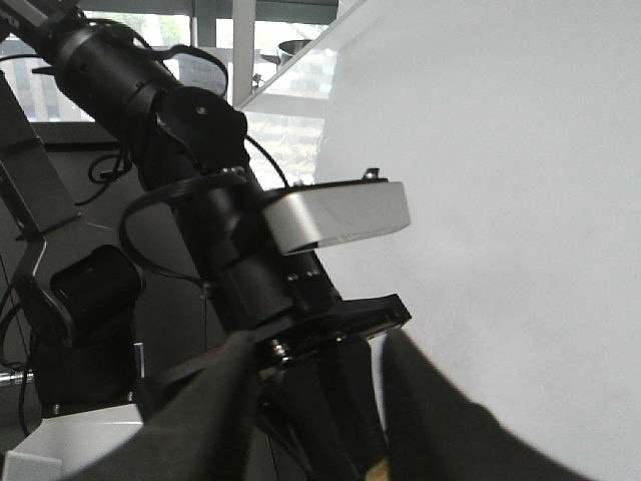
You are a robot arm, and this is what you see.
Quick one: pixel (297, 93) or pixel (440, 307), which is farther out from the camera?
pixel (297, 93)
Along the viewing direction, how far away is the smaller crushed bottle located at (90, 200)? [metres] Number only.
smaller crushed bottle not found
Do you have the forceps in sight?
no
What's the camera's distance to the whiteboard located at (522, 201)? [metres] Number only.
0.427
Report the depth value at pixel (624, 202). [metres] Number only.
0.371
